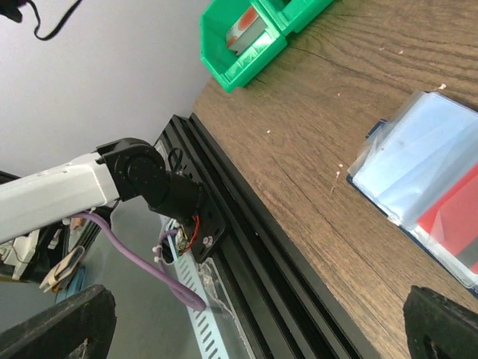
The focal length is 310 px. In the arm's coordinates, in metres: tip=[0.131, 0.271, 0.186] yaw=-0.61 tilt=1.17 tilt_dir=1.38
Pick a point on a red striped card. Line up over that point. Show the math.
Red striped card: at (472, 217)
Where the gripper would land: (445, 349)
Offset right in the picture: about 0.044 m
Offset up in the picture: about 0.075 m
Picture right, in the arm's axes = (cos(yaw), sin(yaw)) = (cos(-0.61), sin(-0.61)) = (0.820, -0.573)
Picture up, in the arm's axes = (-sin(yaw), cos(yaw)) = (0.573, 0.820)
Move = offset right * picture right + offset up * picture up = 0.044 * (0.820, -0.573) + 0.075 * (0.573, 0.820) = (0.079, 0.036) m
New position = tip + move = (0.131, 0.271) + (0.079, 0.036) = (0.210, 0.307) m
Distance to move = sqrt(0.079^2 + 0.036^2) = 0.087 m
Lined up already (within 0.02 m)? 0.087 >= 0.02, so no
